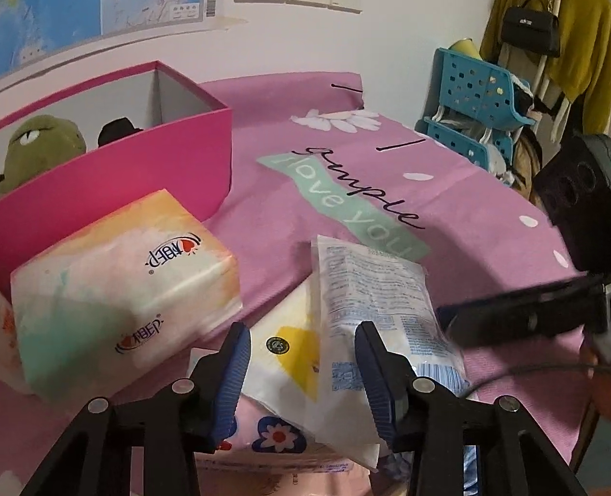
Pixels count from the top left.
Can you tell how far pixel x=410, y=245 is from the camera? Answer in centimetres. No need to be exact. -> 24
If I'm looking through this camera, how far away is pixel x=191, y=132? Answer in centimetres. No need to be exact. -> 17
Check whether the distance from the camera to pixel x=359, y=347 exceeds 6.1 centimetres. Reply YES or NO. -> YES.
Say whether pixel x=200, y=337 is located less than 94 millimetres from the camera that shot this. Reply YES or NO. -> NO.
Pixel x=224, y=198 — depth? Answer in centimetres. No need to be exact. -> 24
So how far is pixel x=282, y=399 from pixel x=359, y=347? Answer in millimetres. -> 37
